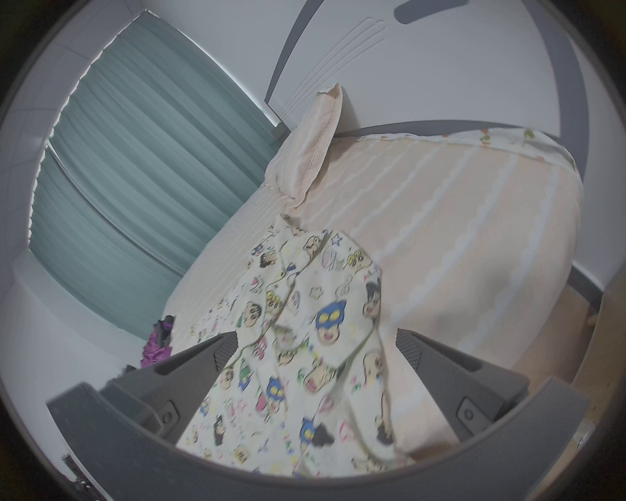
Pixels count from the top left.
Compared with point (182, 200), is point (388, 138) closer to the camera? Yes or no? Yes
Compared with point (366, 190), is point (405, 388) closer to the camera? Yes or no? Yes
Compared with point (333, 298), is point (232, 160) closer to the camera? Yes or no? No
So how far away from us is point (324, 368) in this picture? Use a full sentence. From the viewpoint of this photo, point (324, 368) is 16.3 cm away.
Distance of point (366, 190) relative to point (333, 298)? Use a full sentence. Measured point to point, point (333, 298) and point (366, 190) are 24.1 cm apart.
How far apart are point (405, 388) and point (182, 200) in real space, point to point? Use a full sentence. Point (405, 388) and point (182, 200) sit about 182.5 cm from each other.
